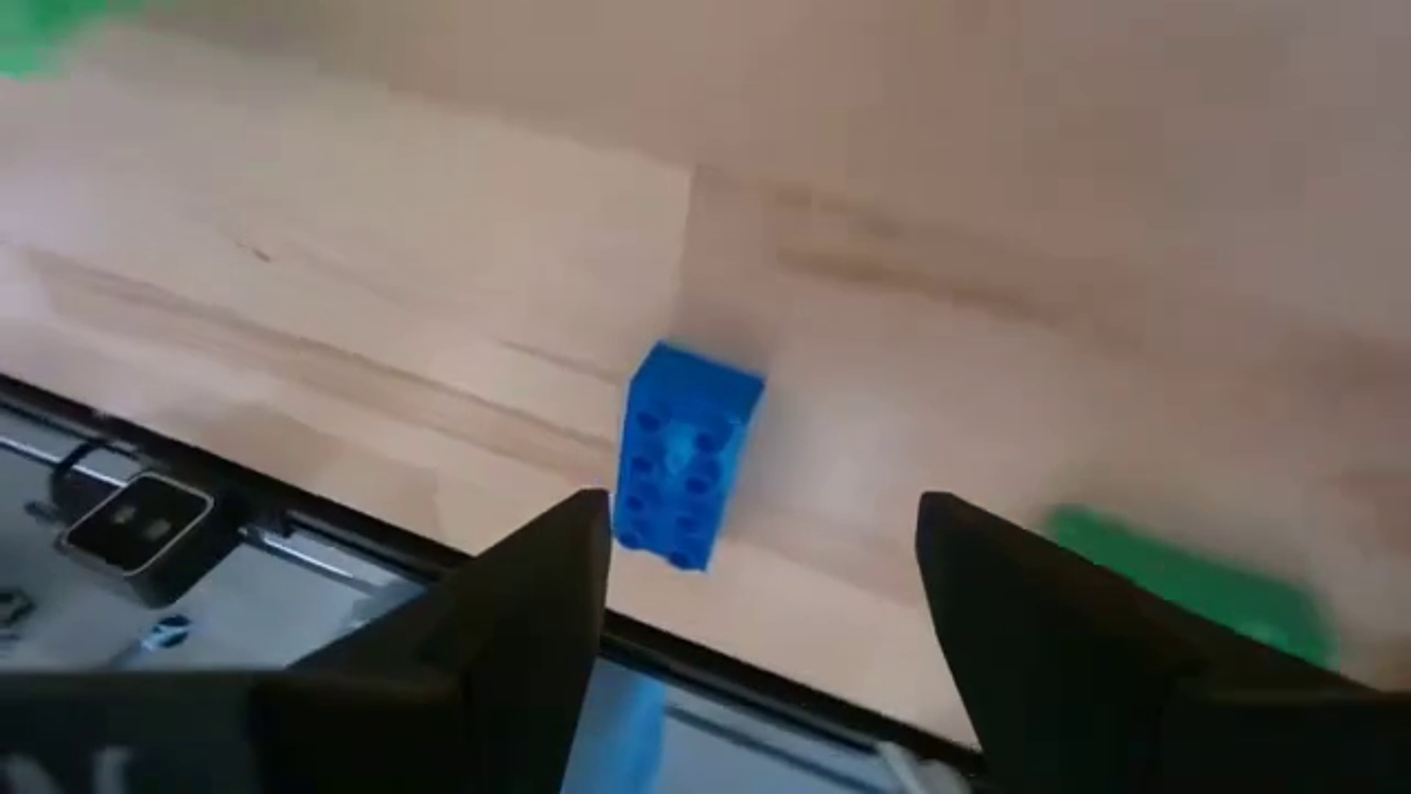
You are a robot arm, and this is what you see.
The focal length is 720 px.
> Reading the image from left to right, which do you come to first, the green block seen at (1257, 605) or the blue brick seen at (693, 398)?
The blue brick.
> Would the green block seen at (1257, 605) mostly fit inside a crop of the image's right half?
Yes.
